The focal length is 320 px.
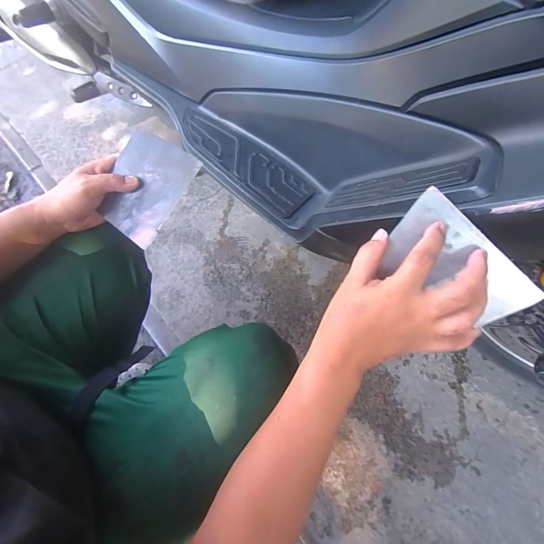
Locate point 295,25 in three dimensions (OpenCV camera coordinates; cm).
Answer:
(3.9, -40.6, 51.4)

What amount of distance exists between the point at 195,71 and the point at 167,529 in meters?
0.753

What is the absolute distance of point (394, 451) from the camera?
682mm

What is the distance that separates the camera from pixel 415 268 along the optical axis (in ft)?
0.884

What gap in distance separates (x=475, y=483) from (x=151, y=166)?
83.2cm

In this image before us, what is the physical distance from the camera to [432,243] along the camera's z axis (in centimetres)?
27.6

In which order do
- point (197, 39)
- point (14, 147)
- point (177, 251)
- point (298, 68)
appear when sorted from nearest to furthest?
point (298, 68) → point (197, 39) → point (177, 251) → point (14, 147)

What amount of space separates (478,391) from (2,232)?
37.04 inches

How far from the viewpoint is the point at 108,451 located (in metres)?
0.375

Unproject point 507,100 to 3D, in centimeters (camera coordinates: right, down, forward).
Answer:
(22.5, -16.4, 29.4)

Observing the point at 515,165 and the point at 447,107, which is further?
the point at 447,107

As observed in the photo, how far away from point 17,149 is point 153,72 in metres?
0.903

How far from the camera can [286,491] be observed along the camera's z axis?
29.8 centimetres

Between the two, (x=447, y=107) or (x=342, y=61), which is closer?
(x=447, y=107)

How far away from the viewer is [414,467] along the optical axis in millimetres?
666

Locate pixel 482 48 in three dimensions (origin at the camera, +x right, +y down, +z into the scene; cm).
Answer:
(20.2, -21.4, 29.5)

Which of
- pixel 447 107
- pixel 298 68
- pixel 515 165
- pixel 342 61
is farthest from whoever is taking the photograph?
pixel 298 68

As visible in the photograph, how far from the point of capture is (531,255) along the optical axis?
1.037 feet

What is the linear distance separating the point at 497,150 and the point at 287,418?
335 mm

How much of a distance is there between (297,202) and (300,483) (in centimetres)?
44.4

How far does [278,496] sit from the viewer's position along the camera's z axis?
298mm

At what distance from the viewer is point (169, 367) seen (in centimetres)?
42.5

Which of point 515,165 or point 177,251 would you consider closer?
point 515,165
